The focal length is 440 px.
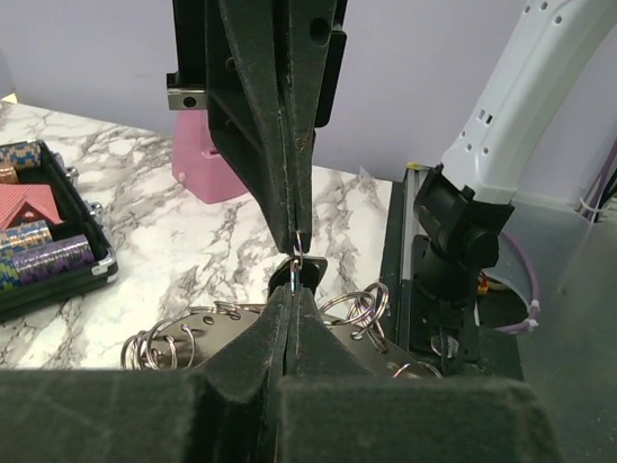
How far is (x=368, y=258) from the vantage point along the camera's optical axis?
55.3cm

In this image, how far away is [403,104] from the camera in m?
0.700

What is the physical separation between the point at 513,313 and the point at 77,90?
79.9 cm

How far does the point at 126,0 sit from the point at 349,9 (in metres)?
0.349

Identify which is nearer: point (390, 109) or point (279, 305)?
point (279, 305)

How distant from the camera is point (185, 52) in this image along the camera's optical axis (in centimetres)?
19.4

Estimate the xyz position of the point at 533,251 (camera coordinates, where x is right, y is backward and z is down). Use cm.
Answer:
(31.0, -60.2, 2.8)

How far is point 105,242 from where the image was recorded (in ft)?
1.492

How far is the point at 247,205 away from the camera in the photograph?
613 mm

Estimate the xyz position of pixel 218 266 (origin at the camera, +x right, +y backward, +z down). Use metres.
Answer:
(-0.103, -0.508, 0.040)

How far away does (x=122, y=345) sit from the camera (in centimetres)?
40.3

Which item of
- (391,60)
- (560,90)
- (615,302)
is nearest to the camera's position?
(560,90)

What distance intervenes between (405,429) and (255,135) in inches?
6.13

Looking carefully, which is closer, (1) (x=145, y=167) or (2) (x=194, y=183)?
(2) (x=194, y=183)

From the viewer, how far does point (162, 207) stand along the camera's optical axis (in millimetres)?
585

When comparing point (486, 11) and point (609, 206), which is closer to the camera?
point (486, 11)

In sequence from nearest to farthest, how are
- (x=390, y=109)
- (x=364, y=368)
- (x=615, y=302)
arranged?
(x=364, y=368), (x=615, y=302), (x=390, y=109)

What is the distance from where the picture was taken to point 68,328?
0.412 meters

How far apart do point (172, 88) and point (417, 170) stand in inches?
23.91

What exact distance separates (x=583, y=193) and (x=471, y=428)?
2.623 feet

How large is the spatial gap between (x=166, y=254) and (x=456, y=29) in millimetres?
499

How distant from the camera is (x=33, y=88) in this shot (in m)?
0.816

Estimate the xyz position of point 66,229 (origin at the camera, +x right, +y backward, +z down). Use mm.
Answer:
(-264, -482, -2)
